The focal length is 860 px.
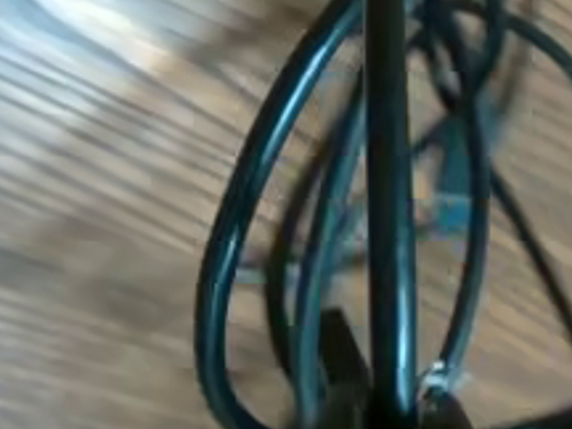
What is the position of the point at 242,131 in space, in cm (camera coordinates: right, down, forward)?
(-1.3, -2.7, 27.4)

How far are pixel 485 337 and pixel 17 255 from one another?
19.4 centimetres

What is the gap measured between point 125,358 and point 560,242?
0.192 meters

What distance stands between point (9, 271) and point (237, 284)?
0.251 ft

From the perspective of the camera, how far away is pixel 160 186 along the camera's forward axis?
10.47 inches

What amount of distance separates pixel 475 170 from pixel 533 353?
0.107 m

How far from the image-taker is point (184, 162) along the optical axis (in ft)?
0.878

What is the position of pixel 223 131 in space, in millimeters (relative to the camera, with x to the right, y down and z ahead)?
(-18, -26, 271)

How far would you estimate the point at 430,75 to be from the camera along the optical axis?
0.994 ft

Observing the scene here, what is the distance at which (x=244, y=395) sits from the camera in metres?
0.311

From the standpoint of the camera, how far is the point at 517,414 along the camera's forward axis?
1.251ft

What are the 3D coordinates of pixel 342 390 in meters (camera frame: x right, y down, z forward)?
(0.006, 0.018, 0.092)

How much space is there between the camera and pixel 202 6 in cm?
25.6

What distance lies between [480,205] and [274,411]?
105 millimetres

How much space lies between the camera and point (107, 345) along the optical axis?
272mm

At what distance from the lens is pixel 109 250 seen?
264 millimetres

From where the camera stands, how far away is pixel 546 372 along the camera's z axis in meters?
0.385

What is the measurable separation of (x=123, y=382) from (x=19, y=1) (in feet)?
0.387
